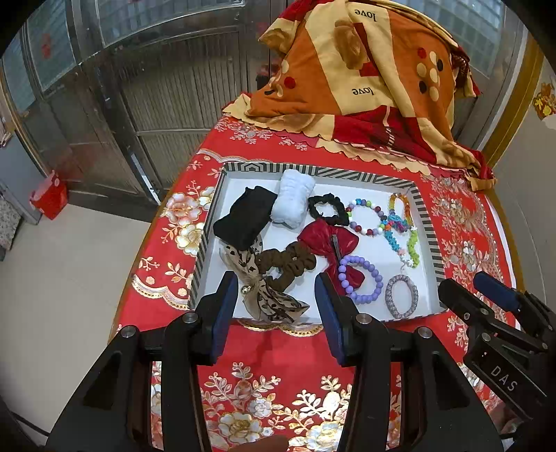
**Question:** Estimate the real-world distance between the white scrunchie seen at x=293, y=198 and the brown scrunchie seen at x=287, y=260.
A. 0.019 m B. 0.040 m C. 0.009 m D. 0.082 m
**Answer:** D

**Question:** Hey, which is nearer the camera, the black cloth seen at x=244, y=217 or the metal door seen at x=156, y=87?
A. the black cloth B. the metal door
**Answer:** A

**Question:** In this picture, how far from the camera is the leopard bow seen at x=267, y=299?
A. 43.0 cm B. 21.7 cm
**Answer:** B

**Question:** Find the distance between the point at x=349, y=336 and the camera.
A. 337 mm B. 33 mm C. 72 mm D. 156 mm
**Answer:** C

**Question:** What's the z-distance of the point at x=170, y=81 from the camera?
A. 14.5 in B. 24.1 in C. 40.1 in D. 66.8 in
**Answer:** B

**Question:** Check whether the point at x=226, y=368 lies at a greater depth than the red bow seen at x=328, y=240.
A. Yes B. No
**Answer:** B

